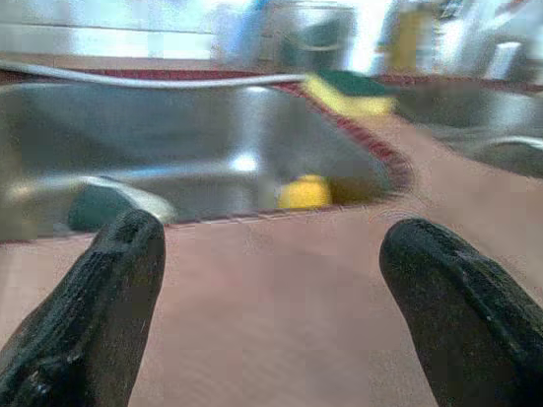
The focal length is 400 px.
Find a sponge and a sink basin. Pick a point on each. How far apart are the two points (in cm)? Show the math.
Sponge: at (353, 95), depth ≈ 44.4 cm
Sink basin: at (16, 149), depth ≈ 46.6 cm
Difference across the image ≈ 39.3 cm
Depth difference = 46.6 - 44.4 = 2.2 cm
Distance = sqrt(difference across the image^2 + depth difference^2) = sqrt(39.3^2 + 2.2^2) = 39.4 cm
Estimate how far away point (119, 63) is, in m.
0.525
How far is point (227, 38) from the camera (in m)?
0.532
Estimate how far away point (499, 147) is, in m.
0.637
